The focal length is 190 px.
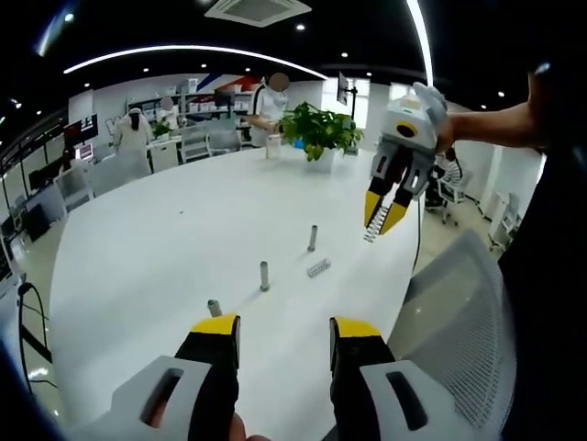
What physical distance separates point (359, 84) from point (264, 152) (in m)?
5.38

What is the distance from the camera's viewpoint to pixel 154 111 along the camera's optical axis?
3521mm

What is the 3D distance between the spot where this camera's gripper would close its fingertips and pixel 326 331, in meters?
0.17

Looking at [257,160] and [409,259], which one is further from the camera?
[257,160]

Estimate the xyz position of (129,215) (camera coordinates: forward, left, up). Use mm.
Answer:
(490, 533, 46)

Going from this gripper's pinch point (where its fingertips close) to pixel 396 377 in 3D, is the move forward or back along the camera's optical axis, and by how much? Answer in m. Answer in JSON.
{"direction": "back", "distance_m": 0.068}

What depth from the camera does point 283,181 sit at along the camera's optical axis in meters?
0.76

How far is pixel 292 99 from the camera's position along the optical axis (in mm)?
5413

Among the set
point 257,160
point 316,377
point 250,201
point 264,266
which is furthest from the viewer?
point 257,160

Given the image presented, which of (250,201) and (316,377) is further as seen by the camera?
(250,201)

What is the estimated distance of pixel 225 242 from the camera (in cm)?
41.4

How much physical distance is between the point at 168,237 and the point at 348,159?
121.5cm

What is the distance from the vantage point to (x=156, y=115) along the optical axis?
3600 mm

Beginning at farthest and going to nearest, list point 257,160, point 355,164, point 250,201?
point 355,164
point 257,160
point 250,201

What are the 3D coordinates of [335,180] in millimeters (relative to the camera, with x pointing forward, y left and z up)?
(816, -205, 214)

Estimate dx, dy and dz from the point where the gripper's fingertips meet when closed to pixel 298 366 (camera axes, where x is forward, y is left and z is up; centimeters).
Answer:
(9.0, -0.9, -11.8)

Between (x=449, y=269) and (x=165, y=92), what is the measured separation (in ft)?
20.16

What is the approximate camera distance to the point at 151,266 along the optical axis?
325 mm

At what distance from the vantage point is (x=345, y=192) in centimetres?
70.5

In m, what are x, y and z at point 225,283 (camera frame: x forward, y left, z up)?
(0.317, 0.111, -0.094)

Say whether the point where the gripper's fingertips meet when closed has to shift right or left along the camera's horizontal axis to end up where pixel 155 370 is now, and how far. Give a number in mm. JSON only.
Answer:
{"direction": "left", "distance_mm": 50}

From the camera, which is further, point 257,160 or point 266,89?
point 266,89

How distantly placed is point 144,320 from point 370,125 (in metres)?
5.96

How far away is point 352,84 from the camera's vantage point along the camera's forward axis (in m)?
4.41

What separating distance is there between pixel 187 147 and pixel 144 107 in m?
3.07

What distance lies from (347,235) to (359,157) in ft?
3.79

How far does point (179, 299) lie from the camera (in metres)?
0.27
